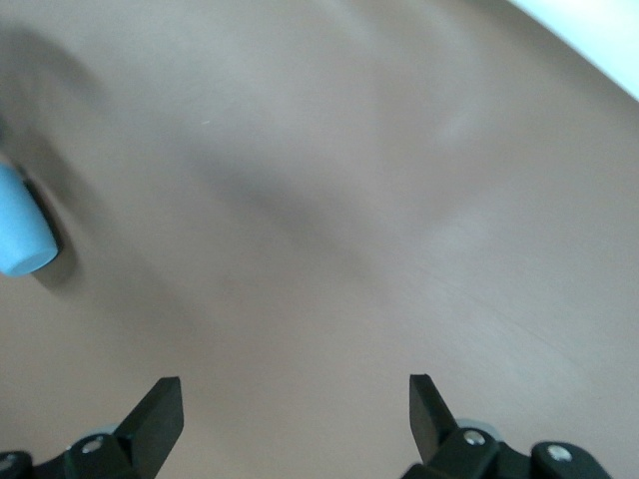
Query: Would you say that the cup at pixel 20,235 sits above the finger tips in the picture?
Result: Yes.
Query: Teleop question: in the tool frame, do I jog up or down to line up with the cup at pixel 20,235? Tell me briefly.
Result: It's up in the gripper's frame.
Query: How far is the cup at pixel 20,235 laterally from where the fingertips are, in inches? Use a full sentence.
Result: Compared with the fingertips, the cup at pixel 20,235 sits off to the side by 11.7 inches left.
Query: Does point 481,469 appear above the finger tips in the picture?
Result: No.
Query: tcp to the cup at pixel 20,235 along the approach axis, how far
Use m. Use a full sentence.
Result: For the fingertips to be even with the cup at pixel 20,235, the arm must advance 0.239 meters.
